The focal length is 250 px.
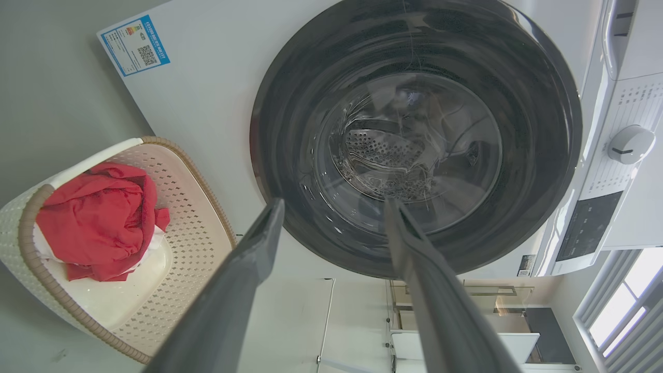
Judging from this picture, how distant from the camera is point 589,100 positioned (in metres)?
0.31

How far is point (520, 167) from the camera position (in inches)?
13.35

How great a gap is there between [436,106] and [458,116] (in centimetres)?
3.4

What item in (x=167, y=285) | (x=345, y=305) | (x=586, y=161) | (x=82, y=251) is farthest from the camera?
(x=345, y=305)

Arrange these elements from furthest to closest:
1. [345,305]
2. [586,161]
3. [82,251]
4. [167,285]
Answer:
[345,305] → [167,285] → [586,161] → [82,251]

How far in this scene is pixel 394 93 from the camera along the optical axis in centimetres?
36.4

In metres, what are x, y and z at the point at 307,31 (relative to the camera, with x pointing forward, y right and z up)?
(0.301, -0.031, 0.201)

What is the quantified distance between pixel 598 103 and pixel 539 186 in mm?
130

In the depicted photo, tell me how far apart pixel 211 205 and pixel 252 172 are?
95mm

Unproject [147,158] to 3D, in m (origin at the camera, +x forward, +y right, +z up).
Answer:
(0.369, -0.280, 0.056)

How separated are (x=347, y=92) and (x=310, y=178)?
15.1 cm

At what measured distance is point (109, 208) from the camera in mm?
309

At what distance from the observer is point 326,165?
438mm

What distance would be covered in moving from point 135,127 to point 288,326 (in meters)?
0.88

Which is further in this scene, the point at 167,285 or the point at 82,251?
the point at 167,285

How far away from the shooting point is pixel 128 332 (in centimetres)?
37.6

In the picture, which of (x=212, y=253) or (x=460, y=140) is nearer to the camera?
(x=460, y=140)

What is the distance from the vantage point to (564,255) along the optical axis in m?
0.47

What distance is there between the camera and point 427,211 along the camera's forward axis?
45.6 centimetres

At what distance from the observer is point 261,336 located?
2.697ft

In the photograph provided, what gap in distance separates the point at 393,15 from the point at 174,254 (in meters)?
0.55

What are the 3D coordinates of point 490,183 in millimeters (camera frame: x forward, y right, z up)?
(377, 239, 19)

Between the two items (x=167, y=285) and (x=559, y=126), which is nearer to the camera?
(x=559, y=126)
